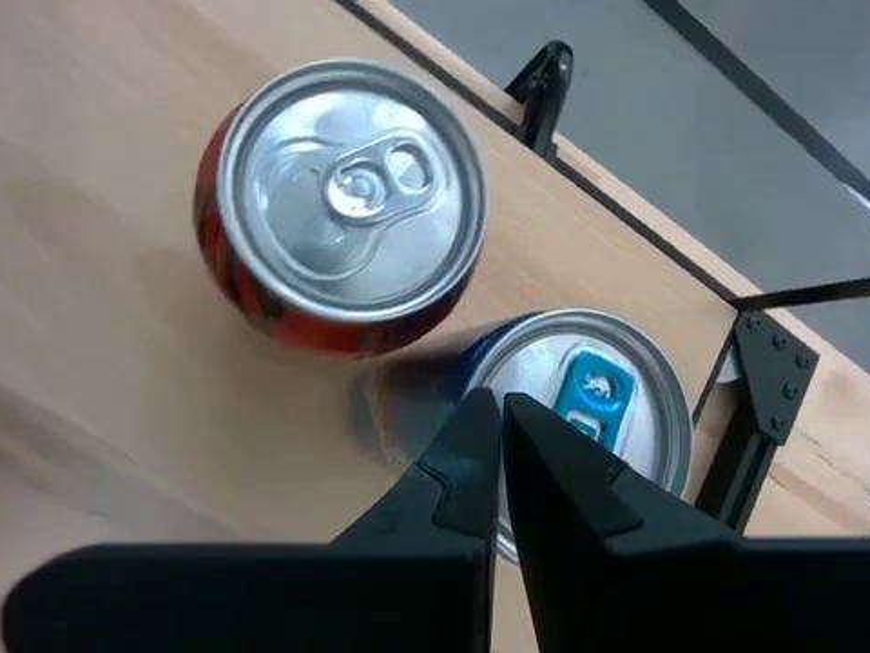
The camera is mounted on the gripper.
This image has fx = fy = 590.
Question: Making a collage where they overlap and the real depth order is kept, which of the blue-topped can at (x=408, y=392) or the red Coca-Cola can at (x=339, y=198) goes in front?
Answer: the red Coca-Cola can

Question: If you crop this photo from the bottom edge upward, is the blue-topped can at (x=408, y=392) the last of the two to be cut away, compared with the red Coca-Cola can at (x=339, y=198)?
Answer: no

